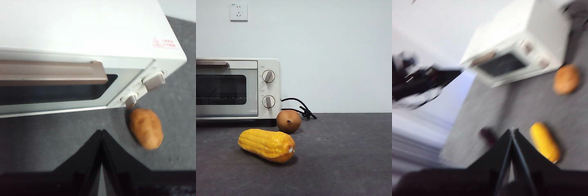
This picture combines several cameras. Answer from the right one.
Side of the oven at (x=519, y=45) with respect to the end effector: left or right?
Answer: right
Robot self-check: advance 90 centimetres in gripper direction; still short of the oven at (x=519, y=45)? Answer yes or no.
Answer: No.
